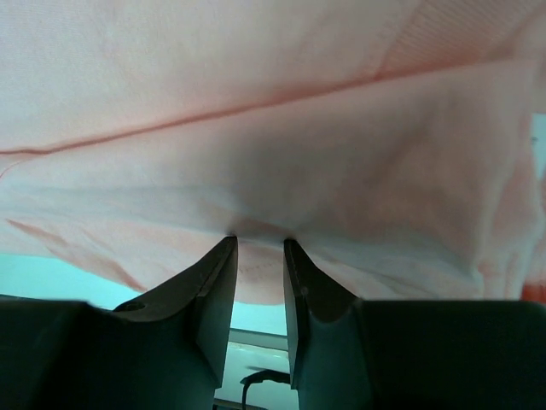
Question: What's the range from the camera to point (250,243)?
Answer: 15.2 centimeters from the camera.

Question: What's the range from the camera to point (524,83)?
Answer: 7.9 centimeters from the camera.

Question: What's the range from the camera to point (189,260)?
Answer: 17.3 centimeters from the camera.

